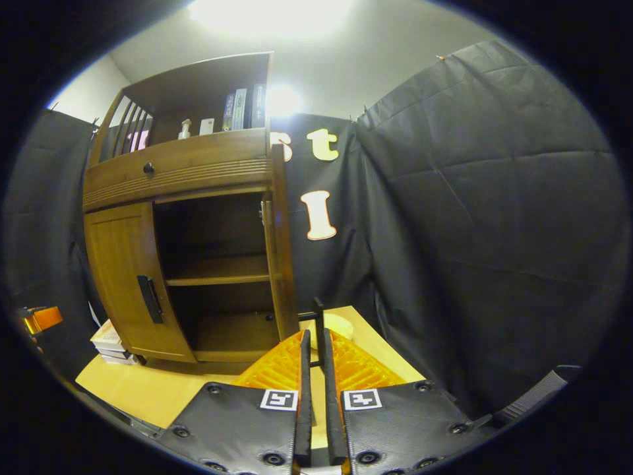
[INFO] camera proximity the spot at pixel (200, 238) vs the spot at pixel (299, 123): the spot at pixel (200, 238)
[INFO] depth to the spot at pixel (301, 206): 79 cm
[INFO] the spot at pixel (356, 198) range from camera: 93 cm
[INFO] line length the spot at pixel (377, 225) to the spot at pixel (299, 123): 63 cm
